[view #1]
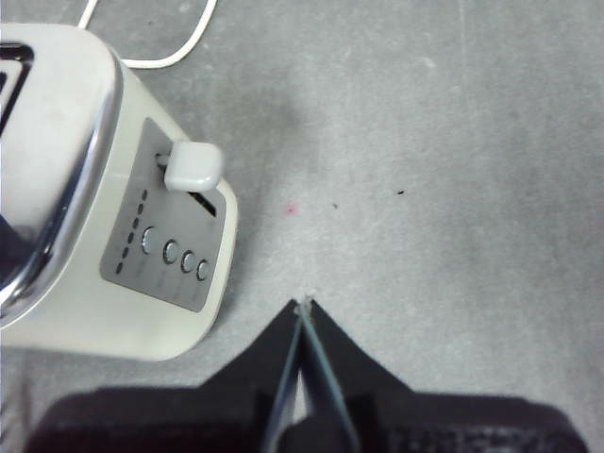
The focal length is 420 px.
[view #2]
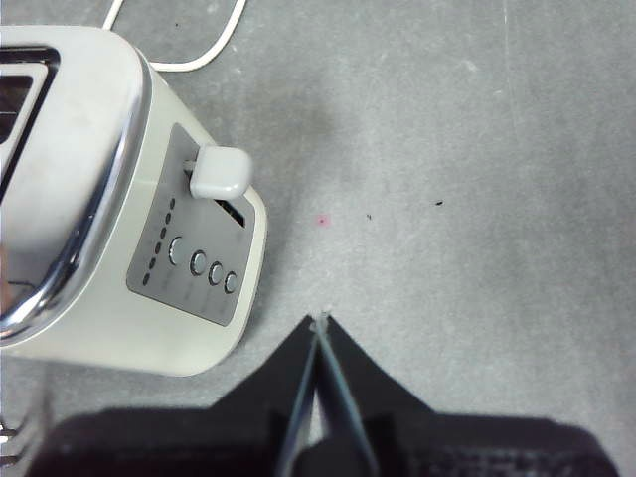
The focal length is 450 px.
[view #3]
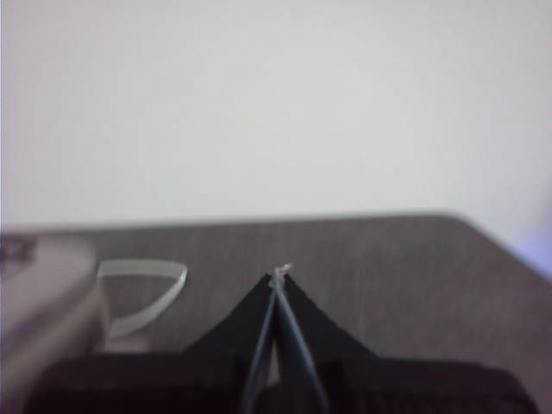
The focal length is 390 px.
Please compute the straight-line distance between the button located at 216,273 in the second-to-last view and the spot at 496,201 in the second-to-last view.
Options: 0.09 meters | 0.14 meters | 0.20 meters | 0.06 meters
0.20 meters
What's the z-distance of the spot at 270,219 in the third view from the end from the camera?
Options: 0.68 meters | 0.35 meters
0.35 meters
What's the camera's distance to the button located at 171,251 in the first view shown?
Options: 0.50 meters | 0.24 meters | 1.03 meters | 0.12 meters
0.24 meters
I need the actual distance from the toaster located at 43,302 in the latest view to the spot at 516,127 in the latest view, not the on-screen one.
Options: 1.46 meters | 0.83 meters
0.83 meters
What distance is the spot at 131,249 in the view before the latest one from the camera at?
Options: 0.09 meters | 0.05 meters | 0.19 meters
0.19 meters
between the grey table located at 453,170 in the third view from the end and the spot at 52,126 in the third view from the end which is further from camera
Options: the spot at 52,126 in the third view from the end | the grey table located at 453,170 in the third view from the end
the grey table located at 453,170 in the third view from the end
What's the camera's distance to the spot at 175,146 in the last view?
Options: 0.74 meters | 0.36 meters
0.74 meters
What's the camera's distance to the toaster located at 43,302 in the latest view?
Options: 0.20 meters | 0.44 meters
0.20 meters
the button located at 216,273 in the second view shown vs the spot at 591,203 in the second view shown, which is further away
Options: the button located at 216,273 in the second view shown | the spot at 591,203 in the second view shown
the spot at 591,203 in the second view shown
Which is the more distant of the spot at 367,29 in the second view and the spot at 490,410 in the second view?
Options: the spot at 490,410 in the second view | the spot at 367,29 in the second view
the spot at 367,29 in the second view
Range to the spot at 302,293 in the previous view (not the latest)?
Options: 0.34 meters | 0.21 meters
0.34 meters
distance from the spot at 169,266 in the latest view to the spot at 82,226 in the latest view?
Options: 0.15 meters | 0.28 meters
0.28 meters
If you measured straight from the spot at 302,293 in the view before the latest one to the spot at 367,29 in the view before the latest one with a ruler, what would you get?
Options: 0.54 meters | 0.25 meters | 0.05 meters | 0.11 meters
0.25 meters
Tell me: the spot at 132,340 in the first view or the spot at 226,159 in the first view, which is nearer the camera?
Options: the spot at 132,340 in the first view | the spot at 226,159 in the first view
the spot at 132,340 in the first view
